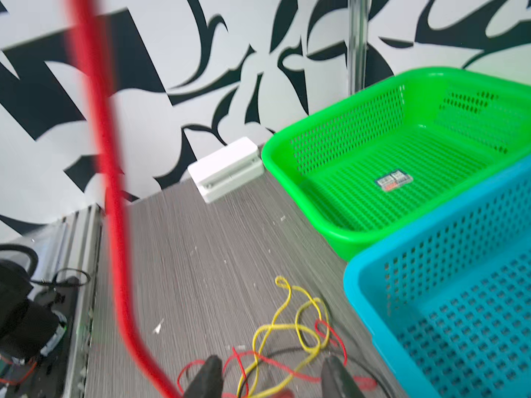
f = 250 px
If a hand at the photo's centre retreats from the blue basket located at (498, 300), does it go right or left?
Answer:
Left
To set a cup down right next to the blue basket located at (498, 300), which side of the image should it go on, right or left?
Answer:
Right
